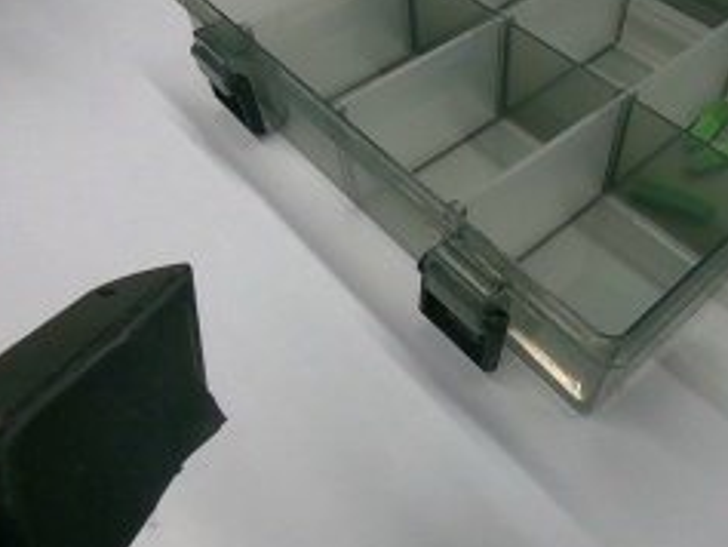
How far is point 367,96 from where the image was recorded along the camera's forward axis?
0.184m

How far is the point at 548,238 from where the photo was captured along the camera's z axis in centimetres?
19.7

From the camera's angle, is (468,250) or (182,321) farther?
(468,250)

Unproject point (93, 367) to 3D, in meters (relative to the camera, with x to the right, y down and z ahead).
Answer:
(-0.026, 0.009, 0.071)

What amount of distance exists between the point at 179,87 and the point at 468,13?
113mm

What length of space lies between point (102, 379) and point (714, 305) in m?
0.165

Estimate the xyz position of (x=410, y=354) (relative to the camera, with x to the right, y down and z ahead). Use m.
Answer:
(0.013, 0.022, 0.183)

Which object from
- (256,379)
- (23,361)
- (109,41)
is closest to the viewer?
(23,361)

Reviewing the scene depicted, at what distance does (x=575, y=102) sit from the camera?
0.193 m

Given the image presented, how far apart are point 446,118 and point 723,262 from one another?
10.0 cm

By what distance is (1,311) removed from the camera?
20.8 centimetres

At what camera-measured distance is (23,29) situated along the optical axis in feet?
0.957

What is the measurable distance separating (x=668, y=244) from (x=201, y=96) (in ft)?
0.568

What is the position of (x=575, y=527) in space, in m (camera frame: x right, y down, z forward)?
(0.049, 0.059, 0.152)

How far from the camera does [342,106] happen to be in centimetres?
18.1

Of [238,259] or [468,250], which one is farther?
[238,259]

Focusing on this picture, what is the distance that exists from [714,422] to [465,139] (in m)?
0.120

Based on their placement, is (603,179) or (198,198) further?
(198,198)

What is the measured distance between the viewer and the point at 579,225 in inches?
7.83

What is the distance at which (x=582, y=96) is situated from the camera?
7.42 inches

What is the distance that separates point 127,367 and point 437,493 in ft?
0.340

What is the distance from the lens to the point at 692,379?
16.7 centimetres

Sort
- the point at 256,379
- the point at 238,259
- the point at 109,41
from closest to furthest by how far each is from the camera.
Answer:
1. the point at 256,379
2. the point at 238,259
3. the point at 109,41
